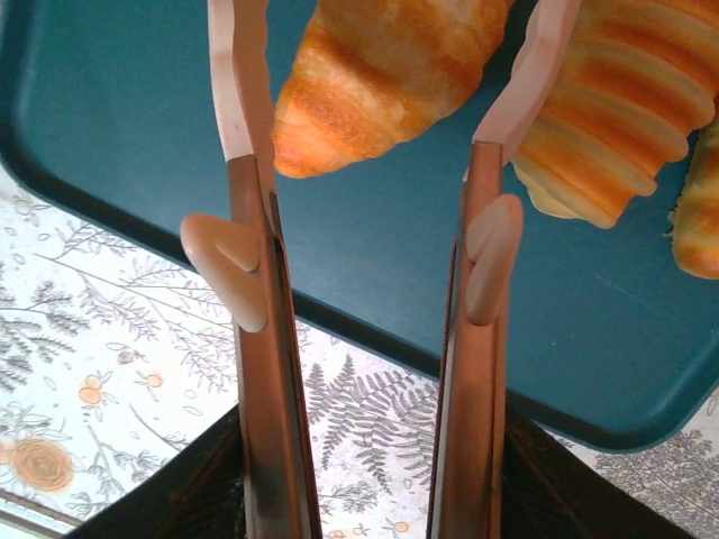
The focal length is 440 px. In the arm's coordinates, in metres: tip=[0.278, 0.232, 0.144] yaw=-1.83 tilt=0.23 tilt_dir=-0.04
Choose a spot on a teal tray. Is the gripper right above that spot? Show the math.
Teal tray: pixel (108, 131)
Spot straight below the gripper: (380, 275)
Gap right in the picture ≈ -0.131 m
Gap up in the picture ≈ 0.074 m
Picture right, in the arm's axes = (cos(yaw), sin(yaw)) = (cos(-1.83), sin(-1.83)) = (-0.256, -0.967)
Picture up, in the arm's axes = (-sin(yaw), cos(yaw)) = (0.967, -0.256)
Move = gap right × picture right + gap up × picture up = -0.131 × (-0.256, -0.967) + 0.074 × (0.967, -0.256) = (0.105, 0.108) m
New position = tip + move = (0.278, 0.232) + (0.105, 0.108) = (0.383, 0.340) m
Length of the move = √(0.105² + 0.108²) = 0.151 m
Lined up (within 0.02 m)? 0.151 ≥ 0.02, so no
